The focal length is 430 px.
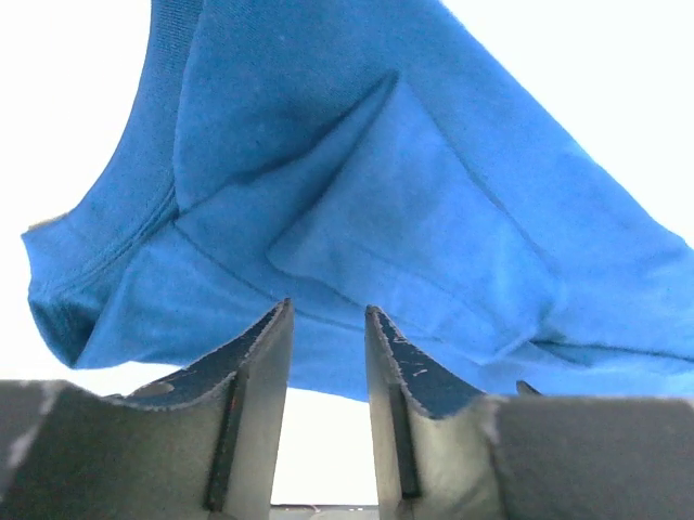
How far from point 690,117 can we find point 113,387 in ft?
1.132

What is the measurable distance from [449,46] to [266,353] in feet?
0.435

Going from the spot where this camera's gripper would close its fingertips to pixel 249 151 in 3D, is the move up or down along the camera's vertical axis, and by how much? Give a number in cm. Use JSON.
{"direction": "up", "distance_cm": 6.1}

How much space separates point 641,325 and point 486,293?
18.7 centimetres

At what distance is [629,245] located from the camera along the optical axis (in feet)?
0.894

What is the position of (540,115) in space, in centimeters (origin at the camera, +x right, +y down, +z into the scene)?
(8.9, -6.7, 19.2)

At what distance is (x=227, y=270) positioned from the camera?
0.182 metres

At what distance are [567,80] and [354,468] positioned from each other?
0.327 metres

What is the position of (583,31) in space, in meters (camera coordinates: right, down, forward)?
(0.103, -0.100, 0.181)

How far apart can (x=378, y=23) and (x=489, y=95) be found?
58mm

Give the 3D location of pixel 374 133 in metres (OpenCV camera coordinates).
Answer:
(0.012, -0.051, 0.168)

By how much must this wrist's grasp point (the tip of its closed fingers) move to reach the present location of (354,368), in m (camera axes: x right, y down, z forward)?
(0.011, 0.044, 0.097)

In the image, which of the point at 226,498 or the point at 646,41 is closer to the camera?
the point at 226,498

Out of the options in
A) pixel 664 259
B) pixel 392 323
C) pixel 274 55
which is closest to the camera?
pixel 392 323

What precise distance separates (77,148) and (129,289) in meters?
0.056

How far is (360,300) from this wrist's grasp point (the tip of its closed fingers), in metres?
0.063

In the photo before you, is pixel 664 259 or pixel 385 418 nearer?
pixel 385 418

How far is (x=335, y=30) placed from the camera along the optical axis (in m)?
0.145

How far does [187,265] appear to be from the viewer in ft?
0.570

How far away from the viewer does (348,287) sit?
205 mm

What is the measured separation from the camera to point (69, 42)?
0.133m

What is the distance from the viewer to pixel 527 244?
23.5 cm

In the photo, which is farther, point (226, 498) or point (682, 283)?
point (682, 283)

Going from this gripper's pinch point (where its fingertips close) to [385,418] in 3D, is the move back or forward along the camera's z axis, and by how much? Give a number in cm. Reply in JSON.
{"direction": "back", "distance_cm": 6.9}

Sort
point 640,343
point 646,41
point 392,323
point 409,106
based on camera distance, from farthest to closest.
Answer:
point 640,343, point 646,41, point 409,106, point 392,323

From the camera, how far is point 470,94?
0.173 metres

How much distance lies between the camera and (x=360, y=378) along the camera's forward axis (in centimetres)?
25.4
